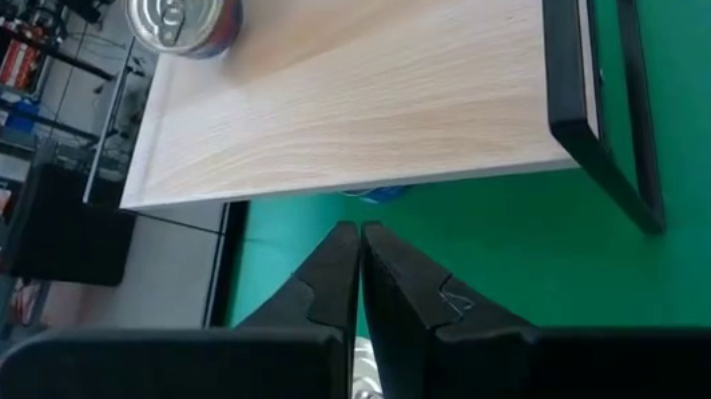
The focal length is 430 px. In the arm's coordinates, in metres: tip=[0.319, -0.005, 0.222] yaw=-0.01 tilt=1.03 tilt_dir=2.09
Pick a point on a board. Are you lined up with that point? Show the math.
Board: at (342, 66)
Spot straight below the gripper: (482, 287)
Gap right in the image ≈ -0.058 m
Gap up in the image ≈ 0.136 m
Image right, in the arm's axes = (cos(yaw), sin(yaw)) = (cos(-0.01), sin(-0.01)) = (1.000, -0.010)
Image up, in the arm's axes = (-sin(yaw), cos(yaw)) = (0.010, 1.000)
Move = gap right × image right + gap up × image up = -0.058 × (1.000, -0.010) + 0.136 × (0.010, 1.000) = (-0.057, 0.137) m
New position = tip + move = (0.319, -0.005) + (-0.057, 0.137) = (0.262, 0.132) m
Length of the move = √((-0.057)² + 0.137²) = 0.148 m
Lined up (within 0.02 m)? 0.148 ≥ 0.02, so no
